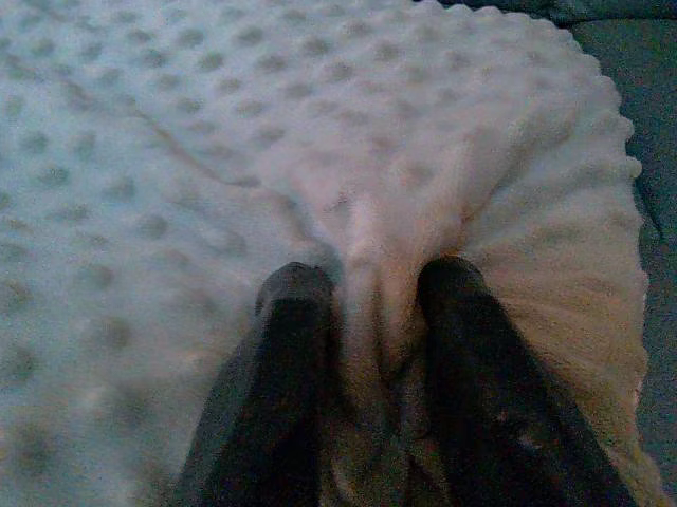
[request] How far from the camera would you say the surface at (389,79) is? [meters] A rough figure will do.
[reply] It's roughly 0.15 m from the lens.
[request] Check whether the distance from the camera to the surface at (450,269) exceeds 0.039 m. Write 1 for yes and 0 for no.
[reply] 1
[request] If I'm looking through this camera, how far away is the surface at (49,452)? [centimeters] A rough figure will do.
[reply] The depth is 7 cm.
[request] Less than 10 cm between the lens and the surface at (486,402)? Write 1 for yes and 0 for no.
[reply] 1
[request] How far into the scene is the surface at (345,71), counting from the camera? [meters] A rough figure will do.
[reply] The depth is 0.15 m.
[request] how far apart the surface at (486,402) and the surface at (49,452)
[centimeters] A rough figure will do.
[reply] About 7 cm.
